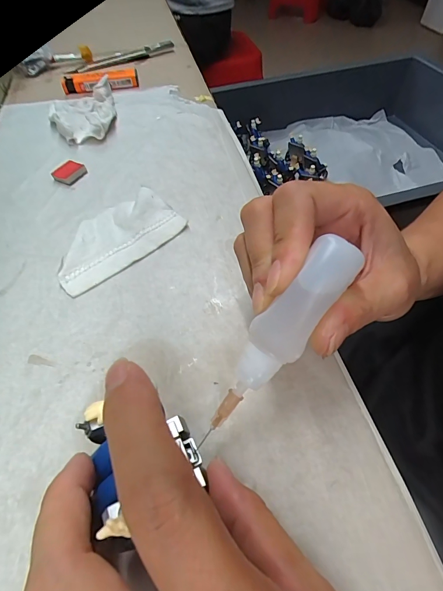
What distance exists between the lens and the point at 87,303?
0.200m

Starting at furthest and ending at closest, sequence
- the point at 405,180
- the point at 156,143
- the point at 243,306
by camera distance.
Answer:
1. the point at 405,180
2. the point at 156,143
3. the point at 243,306

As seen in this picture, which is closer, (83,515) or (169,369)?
(83,515)

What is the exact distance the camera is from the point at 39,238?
9.26 inches

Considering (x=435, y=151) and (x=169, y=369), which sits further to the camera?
(x=435, y=151)

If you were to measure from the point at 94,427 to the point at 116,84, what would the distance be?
37.5 centimetres

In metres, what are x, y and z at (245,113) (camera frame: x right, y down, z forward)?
(0.051, -0.382, 0.709)

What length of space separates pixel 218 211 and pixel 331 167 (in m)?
0.478

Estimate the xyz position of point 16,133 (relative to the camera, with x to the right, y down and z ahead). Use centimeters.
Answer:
(-19.3, -15.2, 31.8)

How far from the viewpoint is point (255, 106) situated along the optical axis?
701 millimetres

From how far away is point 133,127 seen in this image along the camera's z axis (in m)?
0.319

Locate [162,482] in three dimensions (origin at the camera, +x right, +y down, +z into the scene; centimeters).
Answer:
(-1.2, 3.9, 7.1)

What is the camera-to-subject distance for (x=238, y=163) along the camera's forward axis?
0.277 m

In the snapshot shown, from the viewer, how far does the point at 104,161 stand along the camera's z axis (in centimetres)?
28.8

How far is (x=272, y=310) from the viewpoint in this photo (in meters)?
0.128

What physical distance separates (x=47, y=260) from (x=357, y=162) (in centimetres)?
61.6

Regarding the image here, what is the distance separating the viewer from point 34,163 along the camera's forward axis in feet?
0.950

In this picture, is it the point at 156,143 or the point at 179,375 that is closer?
the point at 179,375

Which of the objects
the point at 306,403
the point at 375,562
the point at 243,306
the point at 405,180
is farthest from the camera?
the point at 405,180

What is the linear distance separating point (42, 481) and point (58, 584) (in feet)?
0.255

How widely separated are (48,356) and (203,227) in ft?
0.411

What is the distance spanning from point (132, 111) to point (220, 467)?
0.339 meters

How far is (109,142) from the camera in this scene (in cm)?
30.7
